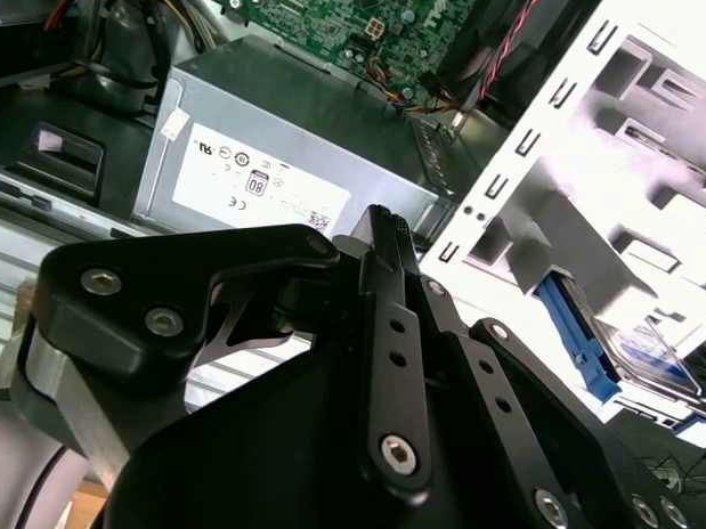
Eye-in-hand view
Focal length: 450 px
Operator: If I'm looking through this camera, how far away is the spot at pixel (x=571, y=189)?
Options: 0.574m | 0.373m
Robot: 0.373m
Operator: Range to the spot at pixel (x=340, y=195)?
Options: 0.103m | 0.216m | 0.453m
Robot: 0.216m
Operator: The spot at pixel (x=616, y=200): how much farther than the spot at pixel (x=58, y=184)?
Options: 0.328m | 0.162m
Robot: 0.162m
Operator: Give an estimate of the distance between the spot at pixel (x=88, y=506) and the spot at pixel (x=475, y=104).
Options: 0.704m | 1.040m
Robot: 1.040m
